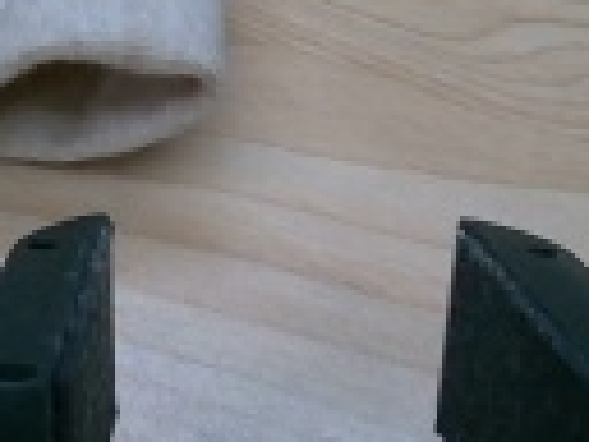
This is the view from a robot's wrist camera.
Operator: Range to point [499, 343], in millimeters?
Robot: 90
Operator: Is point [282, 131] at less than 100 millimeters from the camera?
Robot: no
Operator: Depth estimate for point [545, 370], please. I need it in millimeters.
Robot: 81
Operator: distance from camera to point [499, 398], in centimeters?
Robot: 9.0
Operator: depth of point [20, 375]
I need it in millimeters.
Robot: 72
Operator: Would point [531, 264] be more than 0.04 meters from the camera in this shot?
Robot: yes
